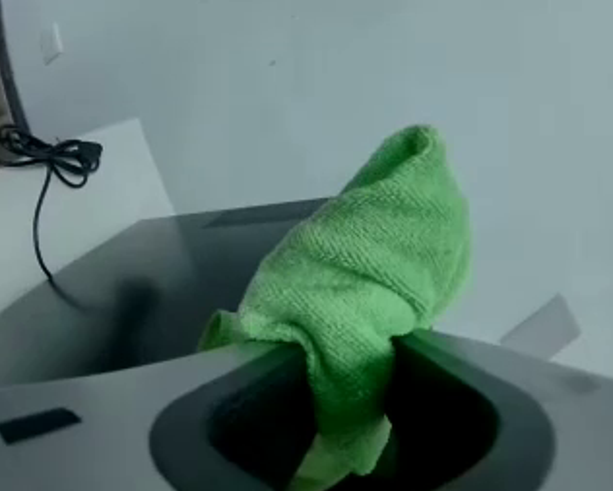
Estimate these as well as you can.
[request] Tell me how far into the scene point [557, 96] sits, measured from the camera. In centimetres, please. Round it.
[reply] approximately 38 cm
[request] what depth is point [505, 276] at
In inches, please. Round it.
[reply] approximately 26 in
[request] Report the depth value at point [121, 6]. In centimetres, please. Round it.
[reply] approximately 49 cm
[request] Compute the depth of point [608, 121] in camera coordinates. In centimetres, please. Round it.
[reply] approximately 37 cm
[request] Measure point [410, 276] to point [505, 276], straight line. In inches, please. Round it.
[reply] approximately 28 in
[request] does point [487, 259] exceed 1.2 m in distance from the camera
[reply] no
